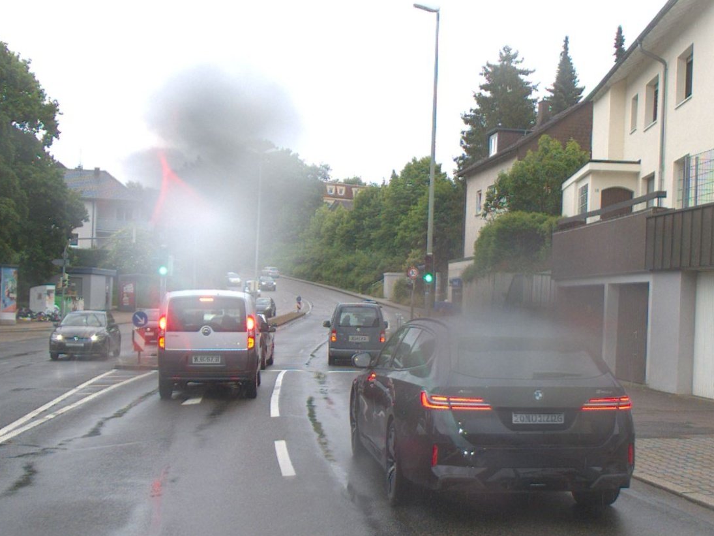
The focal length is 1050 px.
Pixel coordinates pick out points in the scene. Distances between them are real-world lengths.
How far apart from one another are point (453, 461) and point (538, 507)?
686 millimetres

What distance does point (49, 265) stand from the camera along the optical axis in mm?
72325

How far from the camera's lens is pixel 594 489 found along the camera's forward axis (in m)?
7.35

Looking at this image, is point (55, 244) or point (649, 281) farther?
point (55, 244)

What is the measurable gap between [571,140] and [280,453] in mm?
37821

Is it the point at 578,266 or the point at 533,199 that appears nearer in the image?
the point at 578,266

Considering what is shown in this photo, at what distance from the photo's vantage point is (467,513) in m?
7.27

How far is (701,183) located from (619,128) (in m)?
10.1

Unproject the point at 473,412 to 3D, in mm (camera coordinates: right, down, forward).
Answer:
(818, 965, 7316)

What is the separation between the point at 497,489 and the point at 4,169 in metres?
60.5

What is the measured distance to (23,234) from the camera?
70262mm

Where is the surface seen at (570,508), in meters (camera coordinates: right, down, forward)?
(1.51, 1.62, 7.35)

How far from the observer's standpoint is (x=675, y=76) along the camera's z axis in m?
29.3

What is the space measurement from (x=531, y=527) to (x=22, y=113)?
68437 millimetres

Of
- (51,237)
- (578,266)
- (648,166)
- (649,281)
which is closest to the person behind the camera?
(649,281)

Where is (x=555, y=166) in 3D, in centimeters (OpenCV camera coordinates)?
(737, -356, 3900)

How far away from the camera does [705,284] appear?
2042 cm

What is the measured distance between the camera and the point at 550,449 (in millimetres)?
7351

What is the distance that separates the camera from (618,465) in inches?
296

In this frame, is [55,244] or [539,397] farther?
[55,244]

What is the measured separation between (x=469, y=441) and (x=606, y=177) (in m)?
27.5

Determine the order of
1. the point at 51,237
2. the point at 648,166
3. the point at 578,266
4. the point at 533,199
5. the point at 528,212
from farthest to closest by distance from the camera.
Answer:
1. the point at 51,237
2. the point at 533,199
3. the point at 528,212
4. the point at 648,166
5. the point at 578,266

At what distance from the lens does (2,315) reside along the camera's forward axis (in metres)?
62.4
